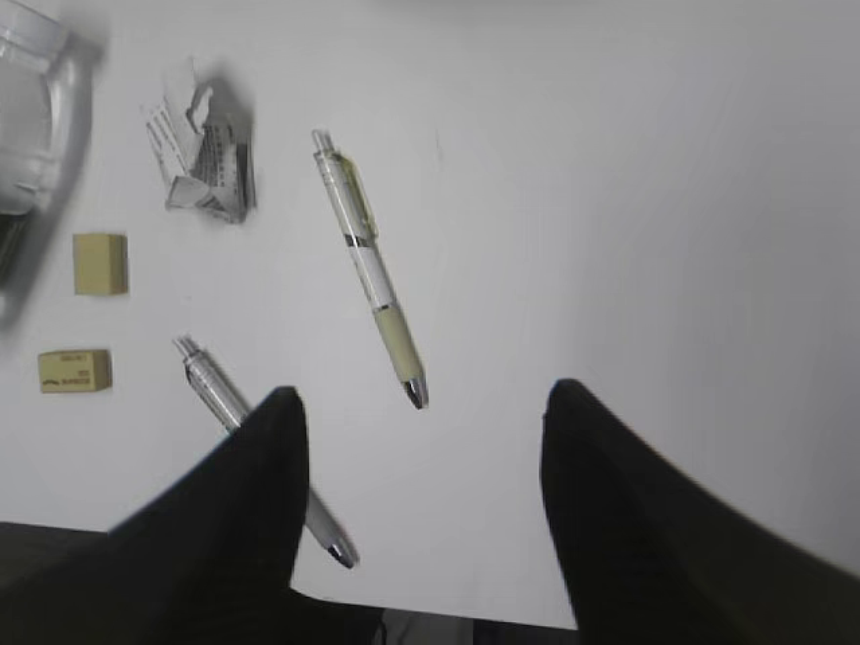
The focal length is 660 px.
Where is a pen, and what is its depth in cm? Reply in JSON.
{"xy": [339, 174], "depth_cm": 31.8}
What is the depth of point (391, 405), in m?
0.333
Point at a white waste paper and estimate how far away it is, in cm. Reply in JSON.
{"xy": [204, 161], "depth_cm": 32.2}
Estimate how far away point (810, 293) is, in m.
0.300
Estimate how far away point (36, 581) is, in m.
0.065
